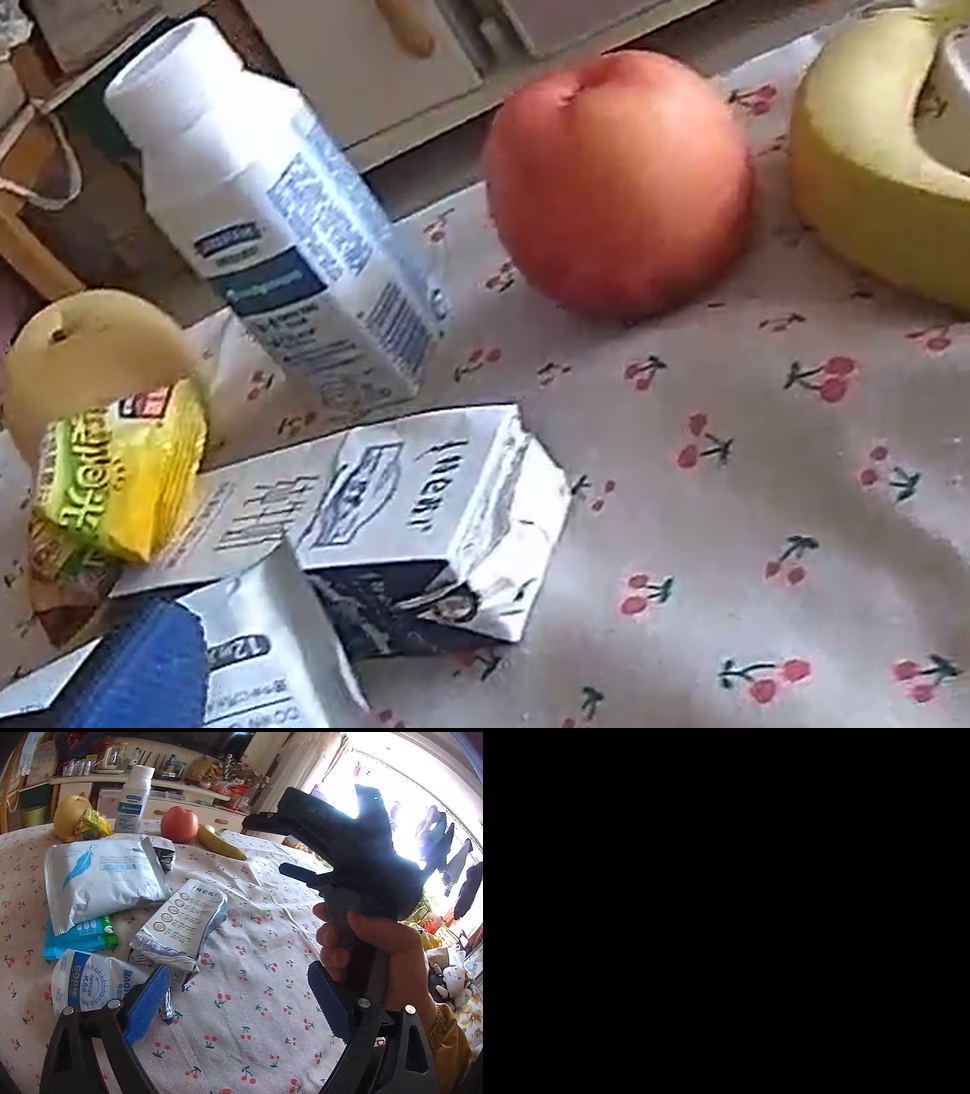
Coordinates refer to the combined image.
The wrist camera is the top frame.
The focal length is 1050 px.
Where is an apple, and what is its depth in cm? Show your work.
Location: (621, 178)
Endpoints: (495, 228), (749, 148)
Size in pixels = sqrt((749 - 495)^2 + (228 - 148)^2) = 266 px
Physical size: about 7.5 cm
Distance = focal length * physical size / size in pixels = 1050 * 7.5 / 266 = 29.6 cm
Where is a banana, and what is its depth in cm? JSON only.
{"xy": [934, 186], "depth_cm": 24.1}
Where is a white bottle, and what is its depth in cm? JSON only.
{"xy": [272, 237], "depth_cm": 29.2}
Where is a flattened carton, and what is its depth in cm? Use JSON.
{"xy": [424, 526], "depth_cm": 23.5}
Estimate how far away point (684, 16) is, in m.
1.303
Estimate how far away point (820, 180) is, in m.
0.276
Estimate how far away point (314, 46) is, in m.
1.324
